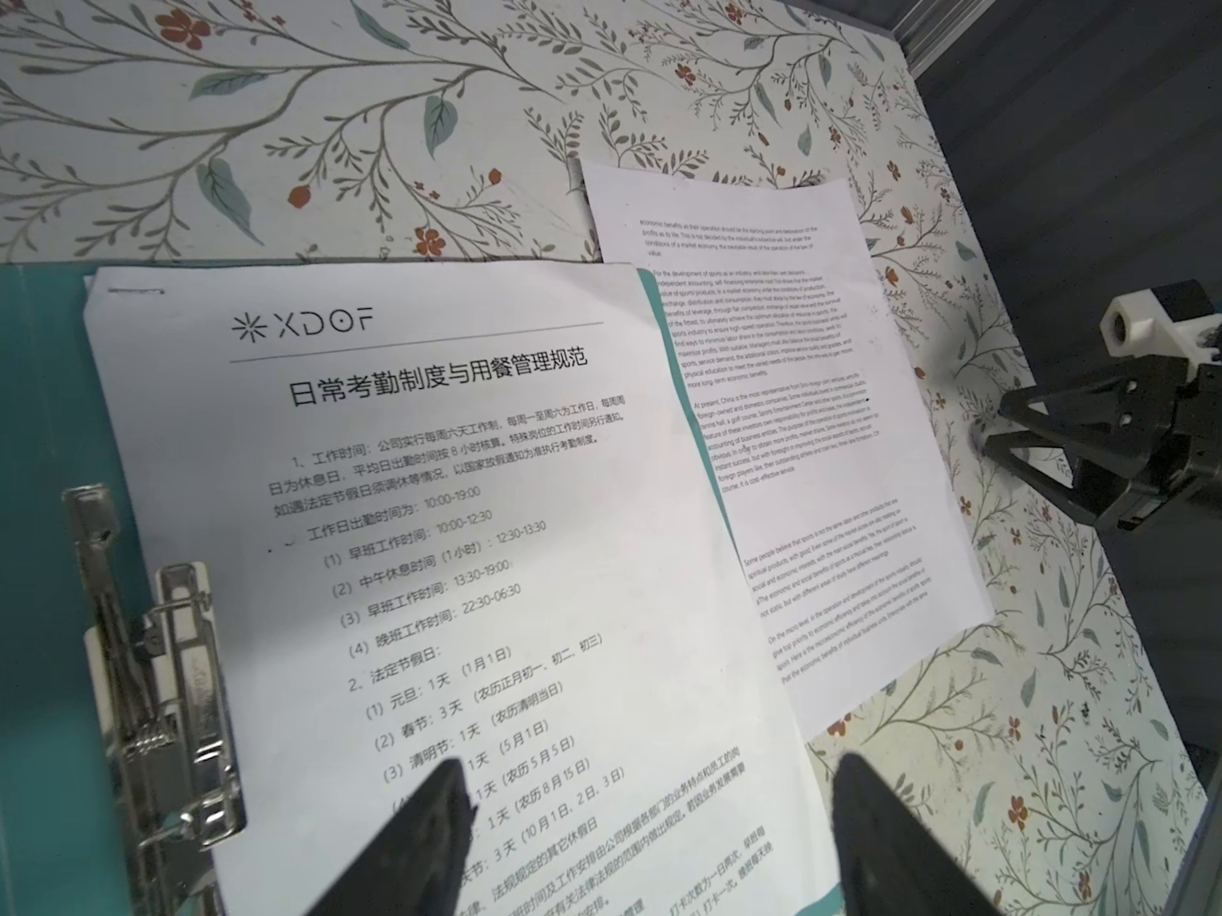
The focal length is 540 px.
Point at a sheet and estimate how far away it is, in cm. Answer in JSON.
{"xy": [789, 347], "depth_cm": 33.2}
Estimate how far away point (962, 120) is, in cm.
56.2
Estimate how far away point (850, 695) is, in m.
0.289
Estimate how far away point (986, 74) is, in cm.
53.7
